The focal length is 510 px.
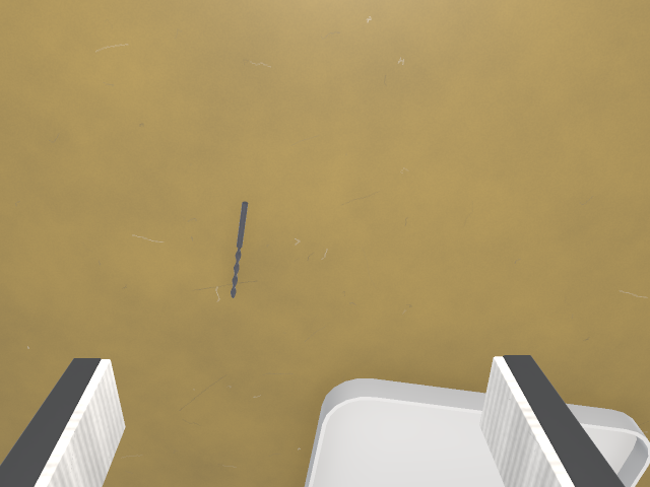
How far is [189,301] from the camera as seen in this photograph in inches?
10.85

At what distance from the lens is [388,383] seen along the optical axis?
0.986 ft

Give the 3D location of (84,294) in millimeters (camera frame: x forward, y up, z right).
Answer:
(272, -28, -131)

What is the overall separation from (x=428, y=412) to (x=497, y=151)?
160 millimetres

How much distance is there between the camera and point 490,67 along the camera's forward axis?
224mm

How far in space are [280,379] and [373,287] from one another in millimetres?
82

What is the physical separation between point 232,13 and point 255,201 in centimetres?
8.5

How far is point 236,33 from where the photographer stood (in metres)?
0.215

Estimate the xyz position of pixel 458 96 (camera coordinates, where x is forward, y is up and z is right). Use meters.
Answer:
(0.229, 0.065, 0.059)

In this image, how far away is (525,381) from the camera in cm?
10.1

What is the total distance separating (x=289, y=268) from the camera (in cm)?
26.7

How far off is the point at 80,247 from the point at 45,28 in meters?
0.105

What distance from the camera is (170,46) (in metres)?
0.216

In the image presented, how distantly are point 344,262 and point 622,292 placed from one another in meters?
0.146

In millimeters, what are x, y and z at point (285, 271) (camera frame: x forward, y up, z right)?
(268, -15, -21)

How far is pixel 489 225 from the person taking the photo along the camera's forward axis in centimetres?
25.8

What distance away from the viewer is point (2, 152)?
0.236 metres
